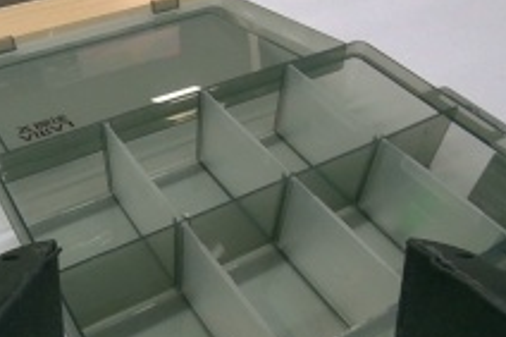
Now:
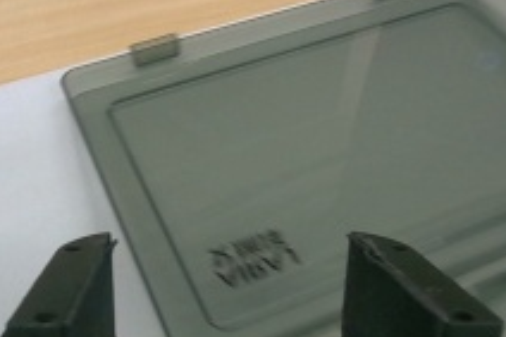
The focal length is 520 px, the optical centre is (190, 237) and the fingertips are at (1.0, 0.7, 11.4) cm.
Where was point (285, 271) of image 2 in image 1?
[63, 130]
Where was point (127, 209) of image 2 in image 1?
out of view
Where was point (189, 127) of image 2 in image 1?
[18, 82]
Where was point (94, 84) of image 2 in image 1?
out of view
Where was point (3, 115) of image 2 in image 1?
out of view
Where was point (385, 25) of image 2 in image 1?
[159, 26]
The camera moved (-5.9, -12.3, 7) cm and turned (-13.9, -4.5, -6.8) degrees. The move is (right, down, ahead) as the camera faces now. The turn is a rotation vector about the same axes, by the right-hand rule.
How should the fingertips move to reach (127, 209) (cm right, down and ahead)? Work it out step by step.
Same point in image 1: out of view, so can't triangulate
Depth by eye ~ 18.2 cm
Right of the camera = (x - centre x) * depth / focal length = (127 - 190) * 18.2 / 520 = -2.2 cm
Down from the camera = (y - centre y) * depth / focal length = (209 - 237) * 18.2 / 520 = -1.0 cm
From the fingertips = (right, down, depth) - fingertips = (-2.2, -1.0, 18.2) - (1.0, 0.7, 11.4) = (-3.2, -1.7, 6.8) cm
Would closing now pinch that exact spot? no
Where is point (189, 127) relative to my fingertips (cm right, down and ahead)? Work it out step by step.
Same point in image 1: (18, 82)
Lens distortion: small
Corrected for the turn = (18, 82) rotated by (13.9, 4.5, 6.8) degrees = (74, -83)
Disparity in y = -83 - 127 = -210 px
Pixels from centre = -83 - 237 = -320 px
Depth = (focal length * move down - pixels from centre * move ahead) / disparity = (520 * (-12.3) - (-320) * 7) / (-210) = (-6396 - (-2240)) / (-210) = -4156 / (-210) = 19.8 cm
Right of the camera = (x - centre x) * depth / focal length = (189 - 190) * 19.8 / 520 = 0.0 cm
Down from the camera = (y - centre y) * depth / focal length = (127 - 237) * 19.8 / 520 = -4.2 cm
From the fingertips = (right, down, depth) - fingertips = (0.0, -4.2, 19.8) - (1.0, 0.7, 11.4) = (-1.0, -4.9, 8.4) cm
Would closing now pinch that exact spot? no
